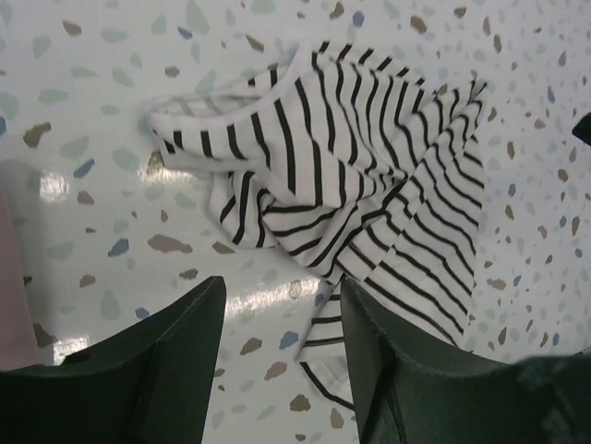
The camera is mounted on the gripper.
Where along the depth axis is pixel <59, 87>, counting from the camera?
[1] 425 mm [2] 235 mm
2
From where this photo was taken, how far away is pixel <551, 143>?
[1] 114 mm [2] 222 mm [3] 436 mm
3
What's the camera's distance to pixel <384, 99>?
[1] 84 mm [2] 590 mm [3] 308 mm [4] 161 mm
3
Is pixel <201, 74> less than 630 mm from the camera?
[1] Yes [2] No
1
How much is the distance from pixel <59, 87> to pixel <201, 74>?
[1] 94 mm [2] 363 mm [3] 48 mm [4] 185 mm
1
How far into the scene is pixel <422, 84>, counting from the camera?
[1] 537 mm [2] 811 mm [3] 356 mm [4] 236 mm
3
